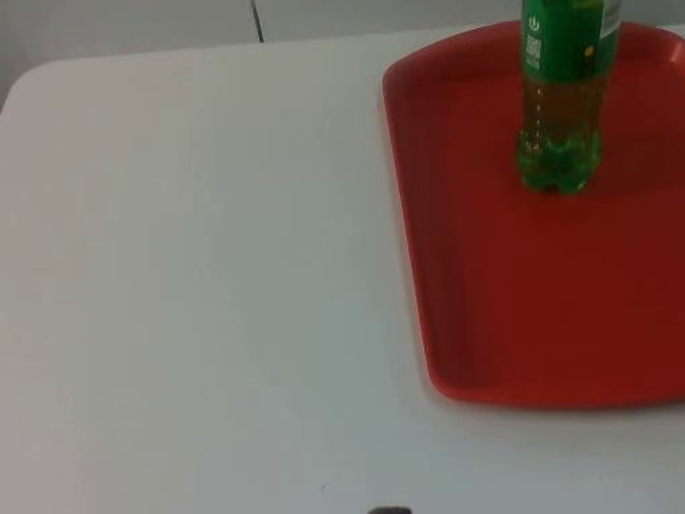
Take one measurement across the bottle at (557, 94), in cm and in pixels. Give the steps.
Actual size: about 5.0 cm
Opposite edges: (524, 93), (602, 97)
Apparent size = sqrt((602 - 524)^2 + (97 - 93)^2) = 78 px
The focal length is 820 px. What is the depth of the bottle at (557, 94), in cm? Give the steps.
Distance from the camera = focal length * actual size / apparent size = 820 * 5.0 / 78 = 52.6 cm
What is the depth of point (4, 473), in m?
0.456
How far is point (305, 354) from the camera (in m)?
0.502
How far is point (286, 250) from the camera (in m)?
0.560
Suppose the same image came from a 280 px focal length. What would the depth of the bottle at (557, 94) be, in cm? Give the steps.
Distance from the camera = focal length * actual size / apparent size = 280 * 5.0 / 78 = 17.9 cm
